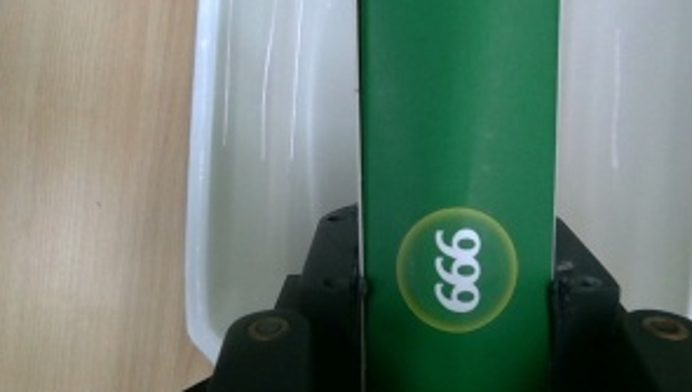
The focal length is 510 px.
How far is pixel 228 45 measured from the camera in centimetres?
17.9

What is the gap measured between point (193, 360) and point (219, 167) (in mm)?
163

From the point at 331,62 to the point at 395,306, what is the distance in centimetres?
23.7

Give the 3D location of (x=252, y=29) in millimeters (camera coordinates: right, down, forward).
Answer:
(-50, -90, 288)

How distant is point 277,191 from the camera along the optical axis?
29.5 centimetres

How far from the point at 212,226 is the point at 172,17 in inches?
7.01

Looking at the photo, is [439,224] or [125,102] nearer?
[439,224]

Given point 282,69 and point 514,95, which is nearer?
point 514,95

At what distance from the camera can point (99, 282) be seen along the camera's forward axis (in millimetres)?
299

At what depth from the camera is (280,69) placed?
0.296m

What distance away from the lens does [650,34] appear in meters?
0.293

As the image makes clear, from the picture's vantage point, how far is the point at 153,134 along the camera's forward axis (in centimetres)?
30.1

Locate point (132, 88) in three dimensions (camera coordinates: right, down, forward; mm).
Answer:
(-119, -60, 301)

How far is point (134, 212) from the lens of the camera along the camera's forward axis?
0.300 metres

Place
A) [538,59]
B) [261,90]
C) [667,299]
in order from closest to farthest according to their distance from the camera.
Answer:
[538,59]
[667,299]
[261,90]

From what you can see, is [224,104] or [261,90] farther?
[261,90]

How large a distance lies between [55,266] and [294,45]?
7.19 inches

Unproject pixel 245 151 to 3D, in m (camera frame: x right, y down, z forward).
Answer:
(-0.055, -0.024, 0.291)

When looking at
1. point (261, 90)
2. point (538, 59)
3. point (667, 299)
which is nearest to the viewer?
point (538, 59)

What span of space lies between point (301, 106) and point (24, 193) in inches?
6.34

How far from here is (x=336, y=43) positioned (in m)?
0.297

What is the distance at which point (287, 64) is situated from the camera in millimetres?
296
